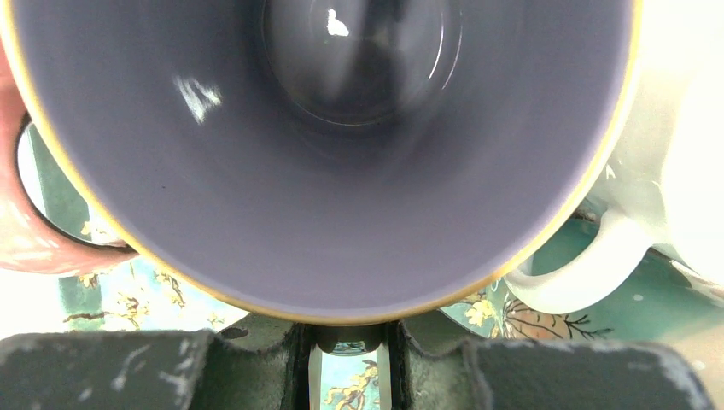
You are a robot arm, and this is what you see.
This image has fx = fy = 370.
farther item, the tray at pixel column 650, row 299 vs the white mug at pixel column 674, row 171 = tray
depth reading for the surface at column 467, row 310 (cm) = 20.7
depth at the pink mug at pixel column 34, row 231 (cm) = 7.0
more remote of the surface at column 276, row 39 and the surface at column 61, row 49 = surface at column 276, row 39
distance between the surface at column 496, row 114 and the white mug at pixel column 674, row 171 (cm) = 4.3
